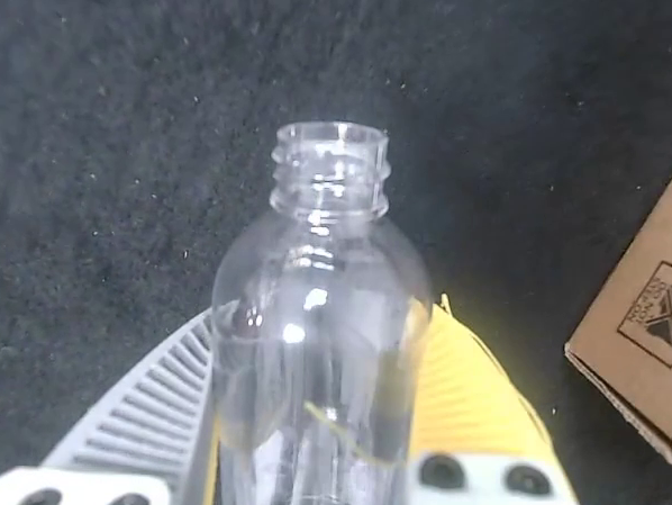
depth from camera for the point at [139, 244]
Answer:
That's 15.0 centimetres.
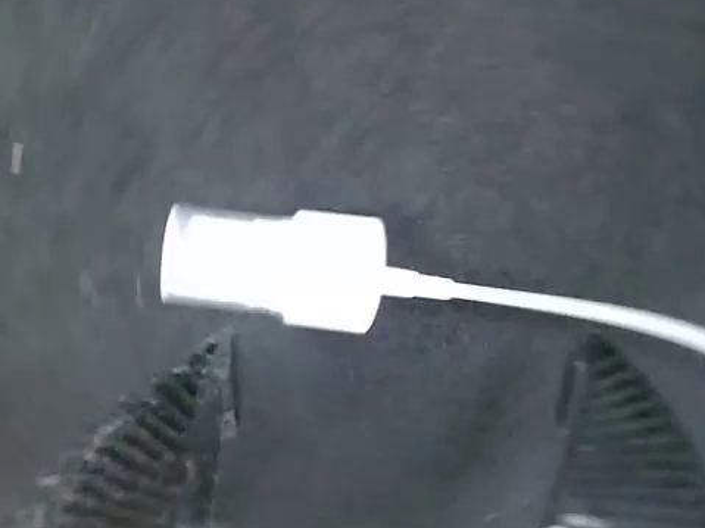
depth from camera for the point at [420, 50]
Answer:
That's 13.0 centimetres.
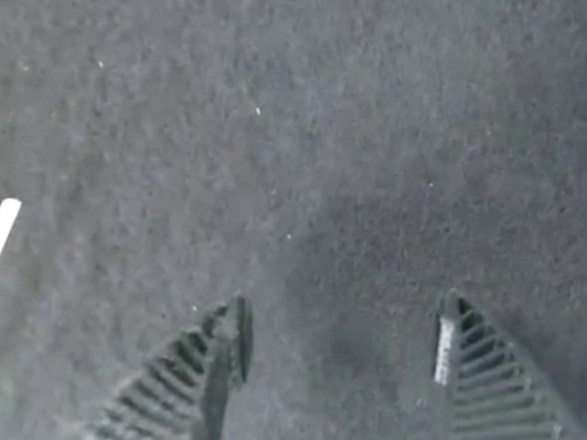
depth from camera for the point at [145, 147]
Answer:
That's 14.6 centimetres.
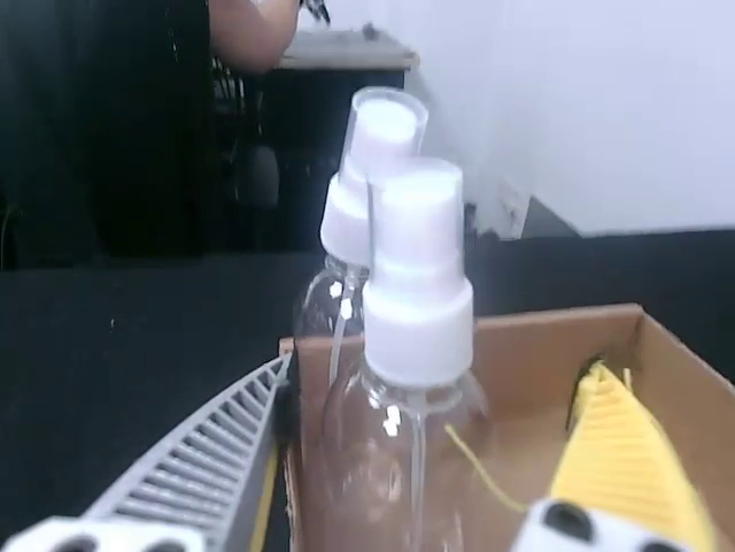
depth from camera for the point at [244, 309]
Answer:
That's 32.7 centimetres.
